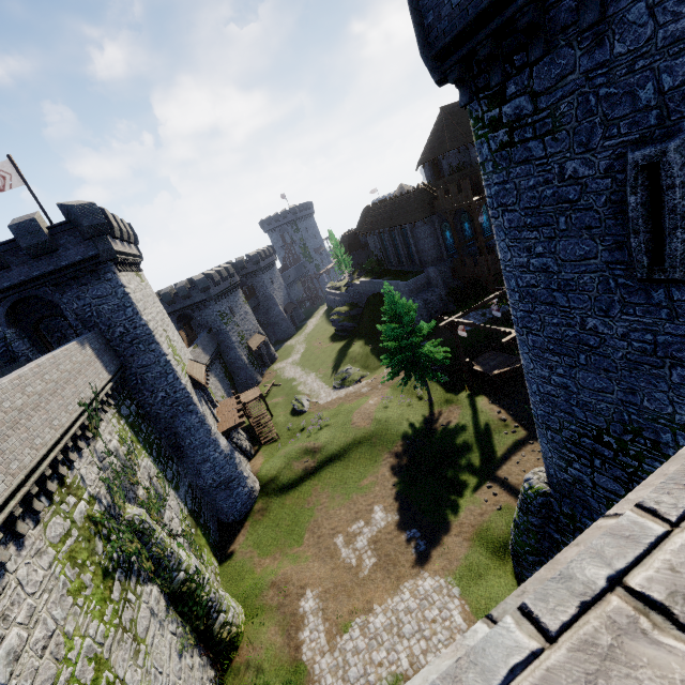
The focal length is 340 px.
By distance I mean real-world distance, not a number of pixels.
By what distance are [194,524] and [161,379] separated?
377 inches

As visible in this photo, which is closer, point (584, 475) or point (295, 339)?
point (584, 475)

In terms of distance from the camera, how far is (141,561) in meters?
14.0

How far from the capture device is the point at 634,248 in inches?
258

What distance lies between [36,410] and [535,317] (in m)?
16.6

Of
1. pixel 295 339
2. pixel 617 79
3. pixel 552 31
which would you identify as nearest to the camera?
pixel 617 79

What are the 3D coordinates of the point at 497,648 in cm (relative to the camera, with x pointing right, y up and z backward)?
(30, -59, -66)

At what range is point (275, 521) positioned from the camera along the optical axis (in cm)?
2455

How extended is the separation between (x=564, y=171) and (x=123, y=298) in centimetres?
2315

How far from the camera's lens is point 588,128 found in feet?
21.4

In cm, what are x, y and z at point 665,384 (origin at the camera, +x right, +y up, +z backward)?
(699, -92, -742)

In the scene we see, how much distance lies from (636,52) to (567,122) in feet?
4.44

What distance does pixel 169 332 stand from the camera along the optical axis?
27844mm

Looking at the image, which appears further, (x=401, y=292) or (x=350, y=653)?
(x=401, y=292)

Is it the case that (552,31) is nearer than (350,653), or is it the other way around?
(552,31)

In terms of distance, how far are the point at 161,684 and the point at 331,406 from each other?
2581cm

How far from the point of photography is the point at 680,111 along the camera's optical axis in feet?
17.5

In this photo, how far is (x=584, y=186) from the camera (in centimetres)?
703

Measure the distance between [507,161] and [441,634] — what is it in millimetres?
17620

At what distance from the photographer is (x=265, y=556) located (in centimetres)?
2214

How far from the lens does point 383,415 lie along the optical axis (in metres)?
30.1

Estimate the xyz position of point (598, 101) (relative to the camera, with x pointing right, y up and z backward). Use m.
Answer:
(4.63, 4.35, -6.18)

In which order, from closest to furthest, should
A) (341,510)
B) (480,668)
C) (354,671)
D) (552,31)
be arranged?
(480,668), (552,31), (354,671), (341,510)
